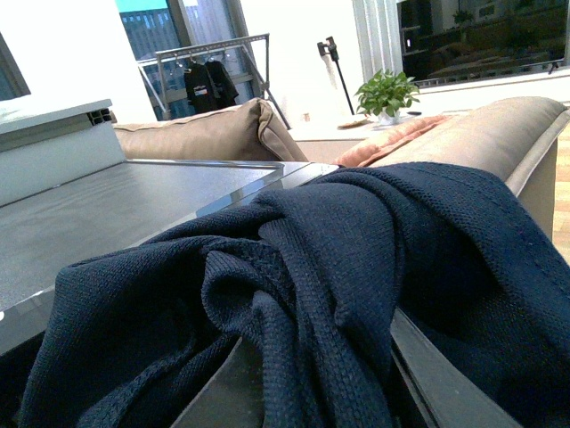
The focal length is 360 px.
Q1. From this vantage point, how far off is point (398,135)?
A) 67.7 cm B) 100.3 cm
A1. B) 100.3 cm

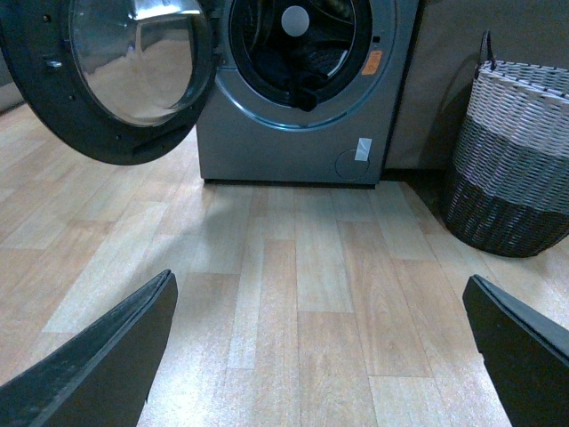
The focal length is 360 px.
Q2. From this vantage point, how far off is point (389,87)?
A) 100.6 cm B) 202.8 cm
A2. A) 100.6 cm

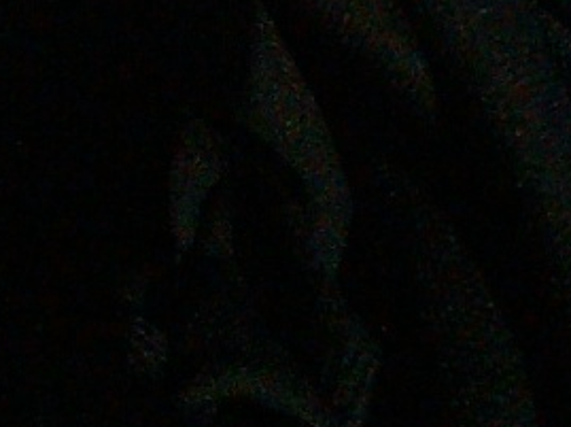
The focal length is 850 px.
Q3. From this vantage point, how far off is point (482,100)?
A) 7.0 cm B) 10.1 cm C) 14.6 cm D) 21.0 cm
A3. A) 7.0 cm

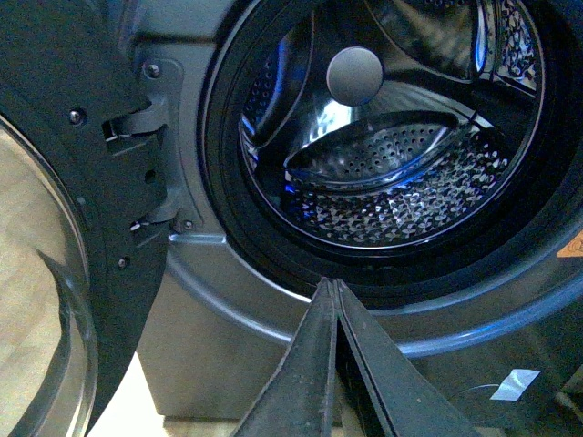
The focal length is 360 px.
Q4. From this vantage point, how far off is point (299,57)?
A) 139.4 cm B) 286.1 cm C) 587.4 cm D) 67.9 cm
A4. D) 67.9 cm

